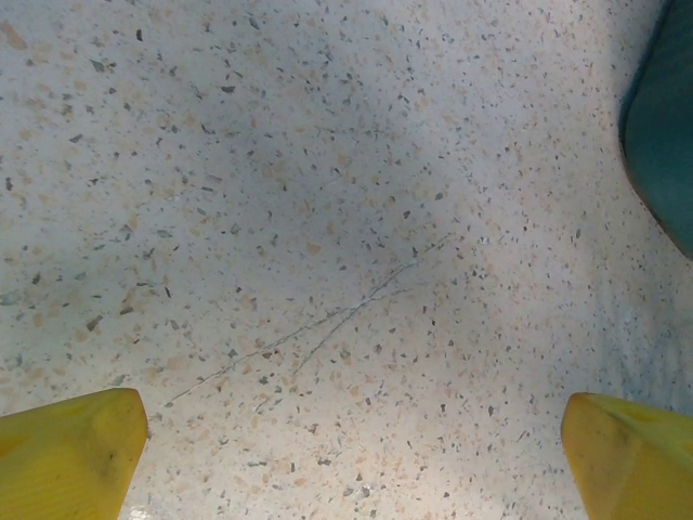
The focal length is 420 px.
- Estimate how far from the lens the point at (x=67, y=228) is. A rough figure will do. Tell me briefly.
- Around 11 cm.
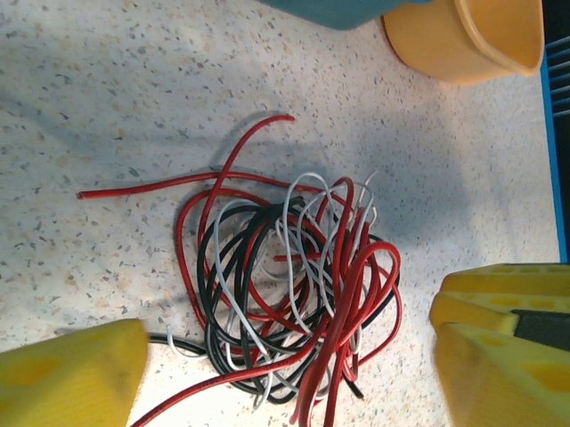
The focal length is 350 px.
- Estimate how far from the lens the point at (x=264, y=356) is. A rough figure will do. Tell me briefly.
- Around 17 cm.
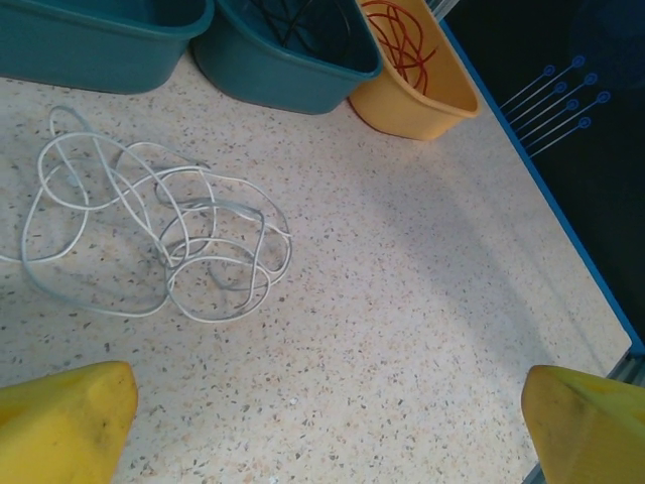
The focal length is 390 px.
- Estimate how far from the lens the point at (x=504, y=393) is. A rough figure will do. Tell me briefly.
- Around 34 cm.
